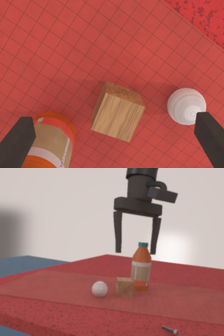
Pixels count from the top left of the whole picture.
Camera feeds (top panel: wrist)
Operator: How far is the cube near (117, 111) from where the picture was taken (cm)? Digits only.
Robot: 22.1
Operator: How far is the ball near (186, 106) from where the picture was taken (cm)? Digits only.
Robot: 22.7
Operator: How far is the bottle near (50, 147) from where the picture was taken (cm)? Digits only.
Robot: 20.0
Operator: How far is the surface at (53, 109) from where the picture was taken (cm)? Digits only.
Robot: 26.3
